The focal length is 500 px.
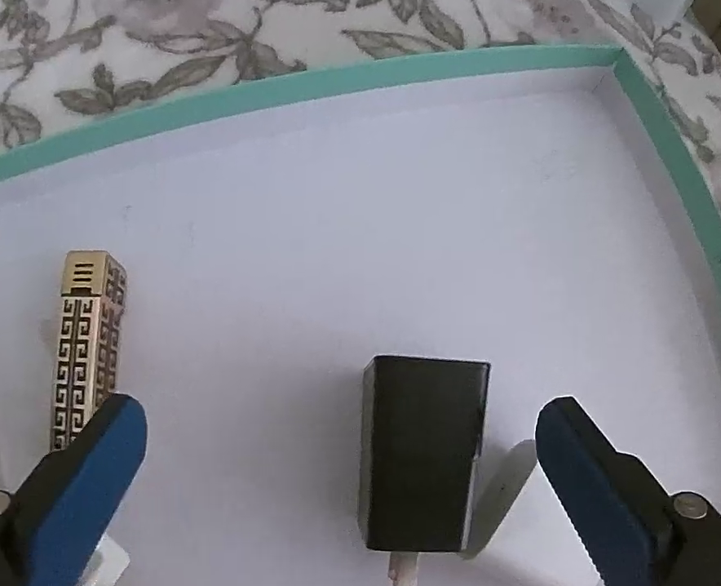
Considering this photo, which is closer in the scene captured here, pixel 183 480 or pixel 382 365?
pixel 382 365

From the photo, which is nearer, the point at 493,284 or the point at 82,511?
the point at 82,511

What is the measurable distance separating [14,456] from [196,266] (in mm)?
100

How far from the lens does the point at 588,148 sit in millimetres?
196

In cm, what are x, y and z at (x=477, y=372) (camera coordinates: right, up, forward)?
(2.9, -2.0, 12.2)

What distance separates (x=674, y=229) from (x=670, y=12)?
0.517 feet

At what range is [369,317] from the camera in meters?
0.168

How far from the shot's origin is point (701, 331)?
17.5 cm

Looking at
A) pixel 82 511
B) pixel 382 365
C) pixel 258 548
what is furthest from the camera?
pixel 258 548

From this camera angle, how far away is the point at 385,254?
0.573ft

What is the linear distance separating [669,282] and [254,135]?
17.8cm

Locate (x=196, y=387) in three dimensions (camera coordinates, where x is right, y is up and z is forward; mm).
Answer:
(-53, -31, 156)

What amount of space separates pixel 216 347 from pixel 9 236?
0.101m

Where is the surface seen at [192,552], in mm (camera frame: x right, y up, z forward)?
(-52, -85, 140)

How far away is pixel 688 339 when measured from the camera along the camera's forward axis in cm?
17.4

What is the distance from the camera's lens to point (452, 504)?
115mm

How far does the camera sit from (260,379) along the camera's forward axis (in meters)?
0.159

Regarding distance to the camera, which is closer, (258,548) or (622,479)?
(622,479)

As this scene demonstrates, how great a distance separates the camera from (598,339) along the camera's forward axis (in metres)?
0.171

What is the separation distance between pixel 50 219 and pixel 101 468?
127 millimetres

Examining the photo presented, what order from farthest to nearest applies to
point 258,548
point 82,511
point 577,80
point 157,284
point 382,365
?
point 577,80
point 157,284
point 258,548
point 382,365
point 82,511

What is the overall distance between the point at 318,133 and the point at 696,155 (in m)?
0.189

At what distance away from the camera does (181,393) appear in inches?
6.11
